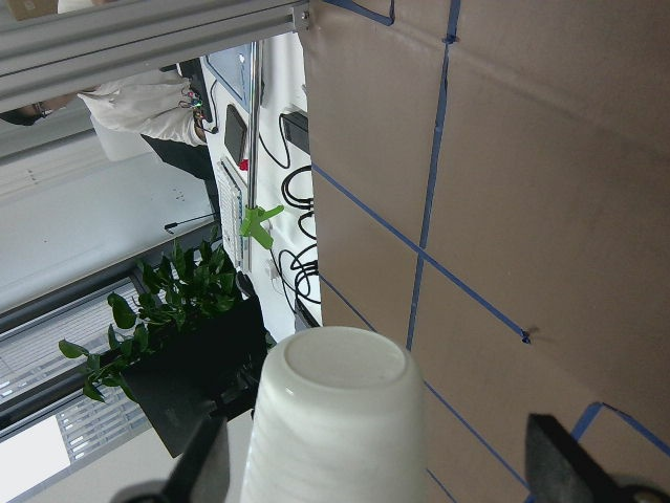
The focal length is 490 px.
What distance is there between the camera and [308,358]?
0.17 meters

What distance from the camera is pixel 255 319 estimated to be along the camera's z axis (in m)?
1.11

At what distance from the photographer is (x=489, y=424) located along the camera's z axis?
0.63m

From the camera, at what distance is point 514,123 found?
1.300 feet

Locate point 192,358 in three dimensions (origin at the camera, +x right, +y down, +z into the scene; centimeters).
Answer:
(-30.6, 23.1, 104.9)

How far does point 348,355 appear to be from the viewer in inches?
6.64

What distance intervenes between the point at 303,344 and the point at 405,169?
1.314 ft

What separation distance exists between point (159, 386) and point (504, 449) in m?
0.72

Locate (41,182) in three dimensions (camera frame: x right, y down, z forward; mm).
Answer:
(-1978, -463, 3287)

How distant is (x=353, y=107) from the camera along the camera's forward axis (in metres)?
0.57

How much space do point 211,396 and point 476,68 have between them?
1018 millimetres

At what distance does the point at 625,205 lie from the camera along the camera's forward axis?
0.35 metres

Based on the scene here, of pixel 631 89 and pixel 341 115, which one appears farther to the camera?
pixel 341 115

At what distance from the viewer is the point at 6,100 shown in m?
0.42

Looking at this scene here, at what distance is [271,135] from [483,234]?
610 millimetres

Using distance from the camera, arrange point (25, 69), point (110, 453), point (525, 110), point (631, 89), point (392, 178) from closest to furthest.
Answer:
point (631, 89), point (525, 110), point (25, 69), point (392, 178), point (110, 453)

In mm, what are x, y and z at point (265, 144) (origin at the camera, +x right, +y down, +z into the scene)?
(-147, -228, 1035)

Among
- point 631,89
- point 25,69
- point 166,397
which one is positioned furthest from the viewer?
point 166,397

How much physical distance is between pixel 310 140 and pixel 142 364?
579 millimetres

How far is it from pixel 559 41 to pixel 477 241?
210 millimetres

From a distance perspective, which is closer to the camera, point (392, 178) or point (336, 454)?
point (336, 454)

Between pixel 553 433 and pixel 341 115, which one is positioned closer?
pixel 553 433

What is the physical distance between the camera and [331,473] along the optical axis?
0.15 meters
